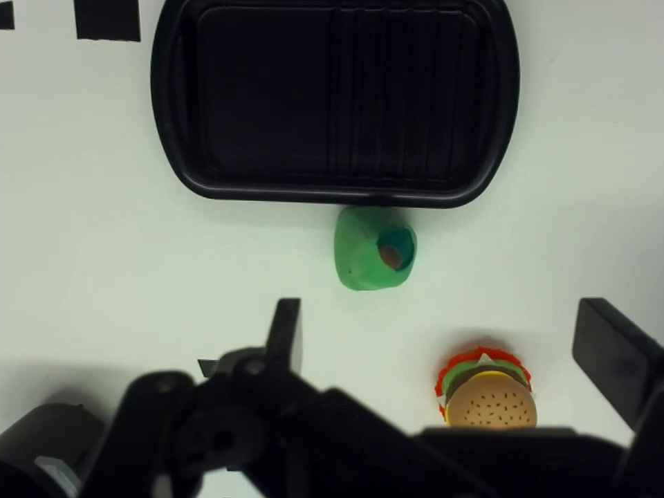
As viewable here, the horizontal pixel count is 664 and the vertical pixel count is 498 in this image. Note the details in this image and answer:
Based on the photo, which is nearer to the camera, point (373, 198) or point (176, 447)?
point (176, 447)

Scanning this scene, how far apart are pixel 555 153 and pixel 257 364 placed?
1.098 feet

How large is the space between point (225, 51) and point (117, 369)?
0.294 meters

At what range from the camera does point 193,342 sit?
450mm

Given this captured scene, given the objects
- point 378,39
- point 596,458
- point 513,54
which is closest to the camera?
point 596,458

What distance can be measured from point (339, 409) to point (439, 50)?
1.081 feet

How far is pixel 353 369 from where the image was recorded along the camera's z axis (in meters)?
0.440

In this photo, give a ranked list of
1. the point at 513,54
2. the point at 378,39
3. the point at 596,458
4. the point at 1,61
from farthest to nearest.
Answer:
the point at 1,61 > the point at 378,39 > the point at 513,54 > the point at 596,458

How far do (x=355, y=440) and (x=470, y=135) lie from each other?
0.327 m

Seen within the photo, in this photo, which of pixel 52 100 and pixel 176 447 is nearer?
pixel 176 447

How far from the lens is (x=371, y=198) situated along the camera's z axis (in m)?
0.380

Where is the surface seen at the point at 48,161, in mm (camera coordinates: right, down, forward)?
(-233, -72, 420)

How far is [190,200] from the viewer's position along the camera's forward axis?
1.364 feet

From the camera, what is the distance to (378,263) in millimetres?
328

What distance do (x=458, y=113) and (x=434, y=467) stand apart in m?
0.335

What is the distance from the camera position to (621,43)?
0.354 metres

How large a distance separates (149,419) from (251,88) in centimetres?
32.8

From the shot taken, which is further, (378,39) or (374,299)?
(374,299)

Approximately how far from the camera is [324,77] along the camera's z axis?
37.7 cm

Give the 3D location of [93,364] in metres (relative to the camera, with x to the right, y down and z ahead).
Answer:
(-0.218, 0.106, 0.467)

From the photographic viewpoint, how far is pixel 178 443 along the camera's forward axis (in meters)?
0.095

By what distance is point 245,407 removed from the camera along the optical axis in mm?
108

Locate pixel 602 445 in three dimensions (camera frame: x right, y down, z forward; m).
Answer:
(0.050, 0.036, 0.093)
